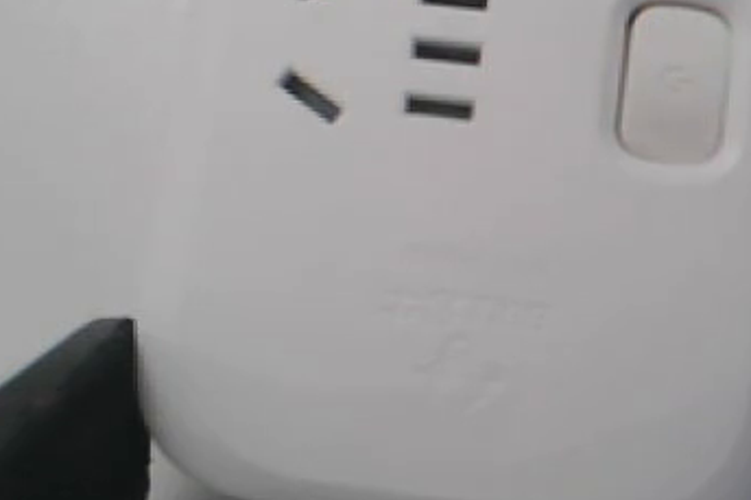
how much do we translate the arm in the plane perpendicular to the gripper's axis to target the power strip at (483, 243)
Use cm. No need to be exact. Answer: right: 0, up: 3
